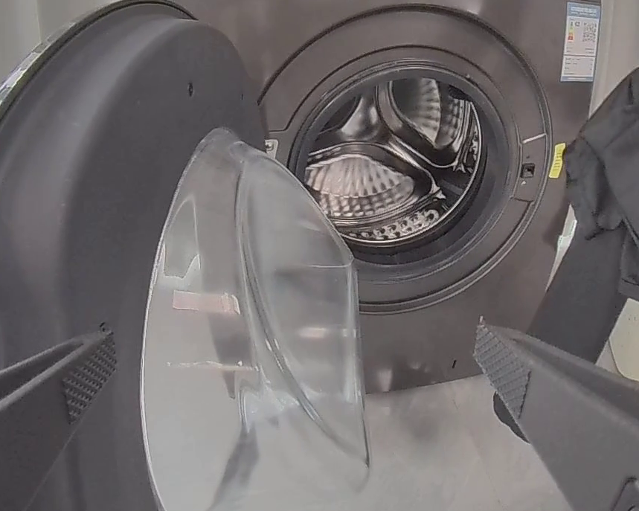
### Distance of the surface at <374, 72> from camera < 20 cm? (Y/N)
N

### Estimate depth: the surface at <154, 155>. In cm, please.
14.8 cm or so.

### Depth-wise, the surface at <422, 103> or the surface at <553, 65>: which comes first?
The closer one is the surface at <553, 65>.

